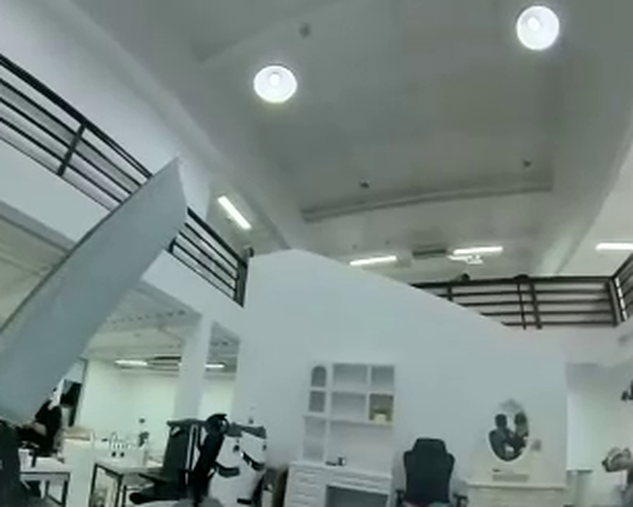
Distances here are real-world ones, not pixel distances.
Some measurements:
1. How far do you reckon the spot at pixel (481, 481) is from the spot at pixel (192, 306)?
12.1 ft
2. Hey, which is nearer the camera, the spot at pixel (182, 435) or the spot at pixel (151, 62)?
the spot at pixel (182, 435)
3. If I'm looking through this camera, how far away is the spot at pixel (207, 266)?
14.0 ft
